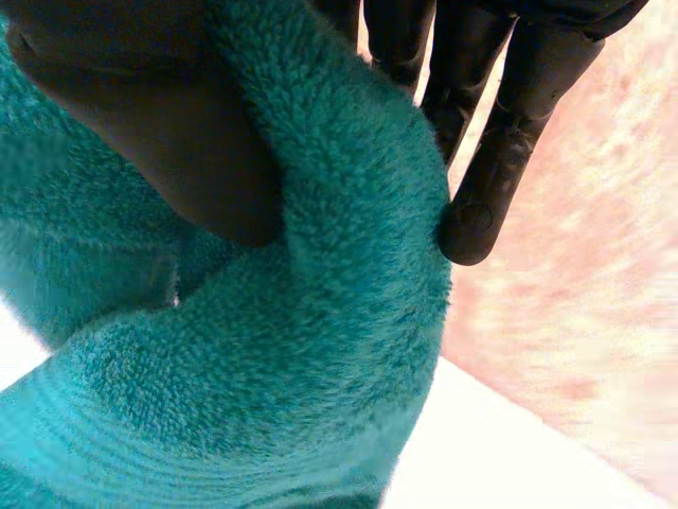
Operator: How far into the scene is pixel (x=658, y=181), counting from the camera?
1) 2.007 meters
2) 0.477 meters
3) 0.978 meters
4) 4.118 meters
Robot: 2
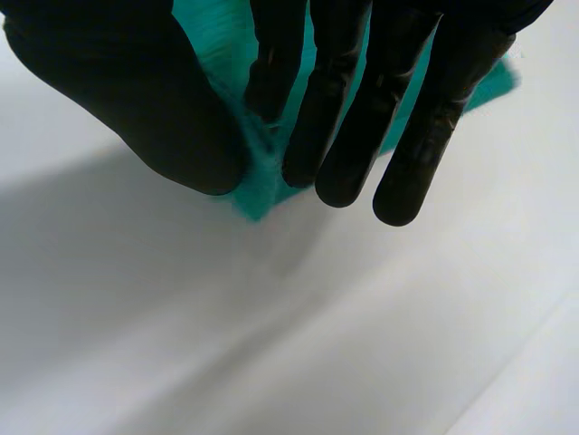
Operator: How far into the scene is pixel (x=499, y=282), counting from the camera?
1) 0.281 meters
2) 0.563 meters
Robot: 1
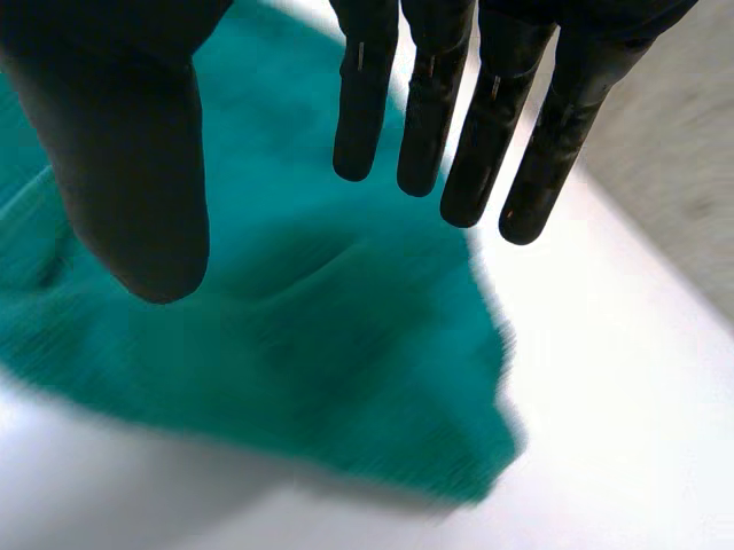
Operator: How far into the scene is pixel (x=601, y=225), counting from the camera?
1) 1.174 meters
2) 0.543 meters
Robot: 2
